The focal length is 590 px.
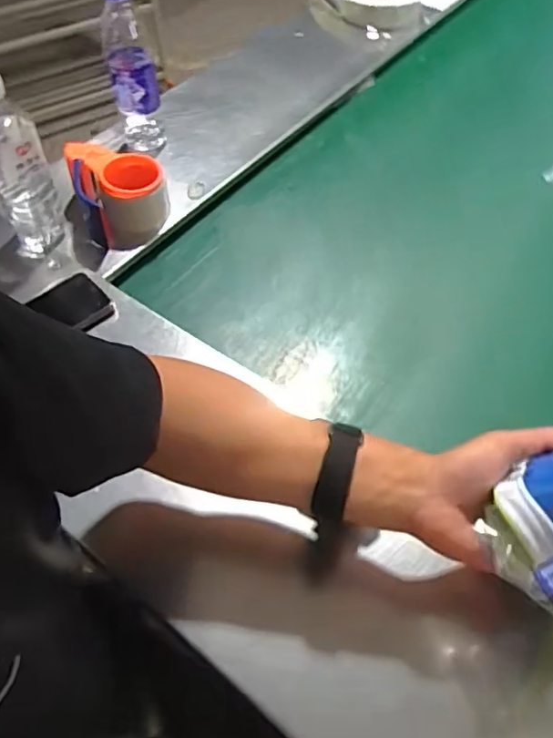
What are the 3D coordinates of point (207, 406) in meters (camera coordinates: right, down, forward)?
(-0.054, 0.029, 0.457)

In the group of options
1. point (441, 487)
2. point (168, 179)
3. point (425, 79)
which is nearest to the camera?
point (441, 487)

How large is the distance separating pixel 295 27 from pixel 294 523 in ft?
3.363

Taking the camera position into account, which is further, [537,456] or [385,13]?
[385,13]

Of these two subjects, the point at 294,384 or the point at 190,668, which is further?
the point at 294,384

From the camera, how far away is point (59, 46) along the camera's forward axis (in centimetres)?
190.0

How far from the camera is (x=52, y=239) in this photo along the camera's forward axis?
0.780m

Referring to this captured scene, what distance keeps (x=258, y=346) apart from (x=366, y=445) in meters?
0.265

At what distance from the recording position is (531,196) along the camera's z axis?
34.60 inches

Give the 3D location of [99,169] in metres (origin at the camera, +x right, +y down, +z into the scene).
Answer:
(-0.236, -0.266, 0.769)

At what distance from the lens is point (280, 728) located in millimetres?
452

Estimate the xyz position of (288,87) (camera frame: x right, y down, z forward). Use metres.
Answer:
(0.020, -0.481, 0.983)

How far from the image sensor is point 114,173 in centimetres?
76.4

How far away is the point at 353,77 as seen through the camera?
992 millimetres

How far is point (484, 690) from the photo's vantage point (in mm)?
557

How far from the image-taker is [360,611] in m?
0.580

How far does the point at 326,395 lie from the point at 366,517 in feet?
0.714

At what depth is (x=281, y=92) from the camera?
968 millimetres

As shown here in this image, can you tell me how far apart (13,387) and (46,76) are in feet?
6.880

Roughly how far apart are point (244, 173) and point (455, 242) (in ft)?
1.059

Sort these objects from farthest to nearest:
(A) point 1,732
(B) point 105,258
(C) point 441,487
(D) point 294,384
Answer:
(B) point 105,258 > (D) point 294,384 > (A) point 1,732 > (C) point 441,487

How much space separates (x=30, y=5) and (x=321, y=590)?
6.562 feet

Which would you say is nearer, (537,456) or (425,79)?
(537,456)
